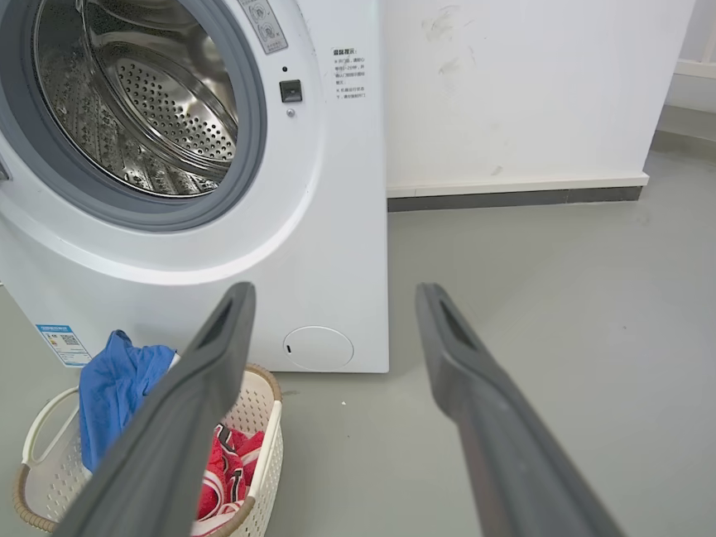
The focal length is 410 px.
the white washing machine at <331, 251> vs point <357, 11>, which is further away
The white washing machine at <331, 251>.
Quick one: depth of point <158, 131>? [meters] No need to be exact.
0.84 meters.
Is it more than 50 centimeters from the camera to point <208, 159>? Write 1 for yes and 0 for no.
1
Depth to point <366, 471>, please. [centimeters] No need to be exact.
60 centimeters.
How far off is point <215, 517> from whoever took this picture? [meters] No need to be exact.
0.44 meters.
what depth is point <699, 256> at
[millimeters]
934 millimeters.
